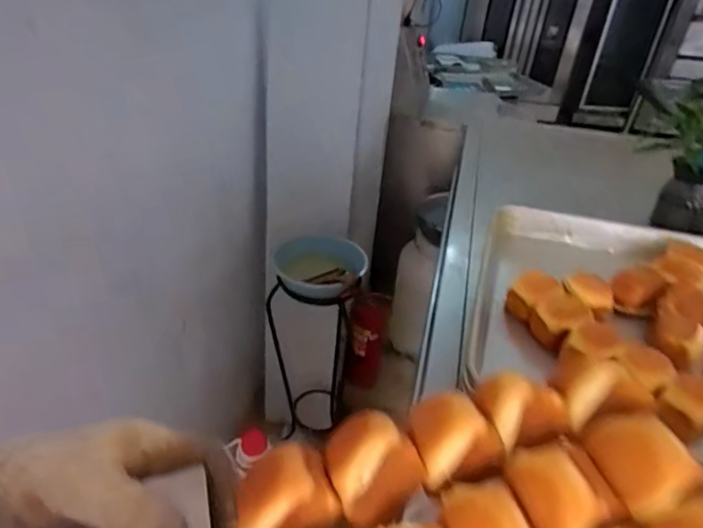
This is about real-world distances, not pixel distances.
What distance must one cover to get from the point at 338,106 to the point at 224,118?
338mm

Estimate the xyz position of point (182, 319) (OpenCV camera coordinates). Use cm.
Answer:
(-38.7, 12.6, 111.3)

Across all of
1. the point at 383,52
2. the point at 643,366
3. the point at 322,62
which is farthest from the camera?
the point at 383,52

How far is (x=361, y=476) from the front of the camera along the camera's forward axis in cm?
27.7

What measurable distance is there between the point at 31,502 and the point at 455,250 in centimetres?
82.5

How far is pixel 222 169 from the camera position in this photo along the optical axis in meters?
1.608

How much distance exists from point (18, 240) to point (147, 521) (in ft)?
2.036

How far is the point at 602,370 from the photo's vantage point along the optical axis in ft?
1.061

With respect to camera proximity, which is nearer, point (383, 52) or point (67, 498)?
point (67, 498)

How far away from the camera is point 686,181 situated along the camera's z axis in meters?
0.899

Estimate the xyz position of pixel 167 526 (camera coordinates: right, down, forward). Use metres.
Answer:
(-0.098, 0.140, 0.261)

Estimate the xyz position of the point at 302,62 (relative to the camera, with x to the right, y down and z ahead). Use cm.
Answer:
(-12.9, -52.3, 128.6)

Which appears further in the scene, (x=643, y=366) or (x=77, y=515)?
(x=643, y=366)

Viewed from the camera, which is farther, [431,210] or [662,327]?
[431,210]

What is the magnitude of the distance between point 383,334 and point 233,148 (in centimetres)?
82.3

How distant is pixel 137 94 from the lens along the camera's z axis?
738 millimetres

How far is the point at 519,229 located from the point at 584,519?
20.96 inches

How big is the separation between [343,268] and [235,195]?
0.586 metres

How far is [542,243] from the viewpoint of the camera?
753 millimetres

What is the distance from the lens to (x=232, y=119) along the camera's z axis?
1452 mm

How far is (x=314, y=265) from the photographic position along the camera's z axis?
4.286ft

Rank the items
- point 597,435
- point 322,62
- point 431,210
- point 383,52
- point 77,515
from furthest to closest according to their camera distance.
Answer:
point 431,210, point 383,52, point 322,62, point 597,435, point 77,515

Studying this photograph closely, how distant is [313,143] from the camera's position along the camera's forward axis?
1471 millimetres
